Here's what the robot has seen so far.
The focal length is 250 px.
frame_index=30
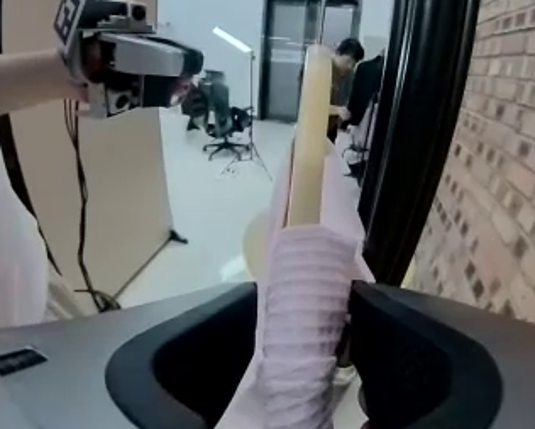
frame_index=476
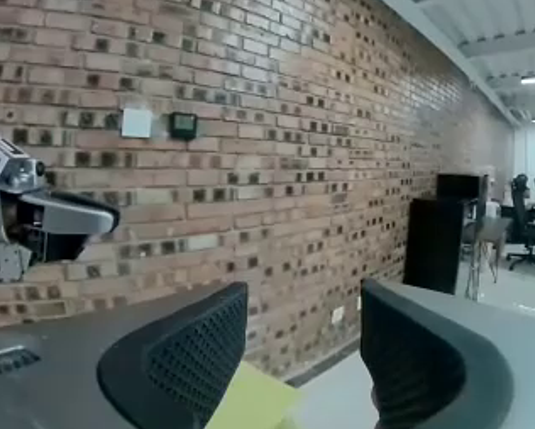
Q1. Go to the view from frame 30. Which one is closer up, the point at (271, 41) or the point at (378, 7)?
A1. The point at (378, 7).

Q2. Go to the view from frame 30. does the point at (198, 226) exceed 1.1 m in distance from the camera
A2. Yes.

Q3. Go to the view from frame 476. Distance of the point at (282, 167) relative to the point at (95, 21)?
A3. 1.02 m.

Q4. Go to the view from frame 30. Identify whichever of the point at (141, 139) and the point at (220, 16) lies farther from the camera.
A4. The point at (220, 16).

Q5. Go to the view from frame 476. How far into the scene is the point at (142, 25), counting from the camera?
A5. 0.79 m.

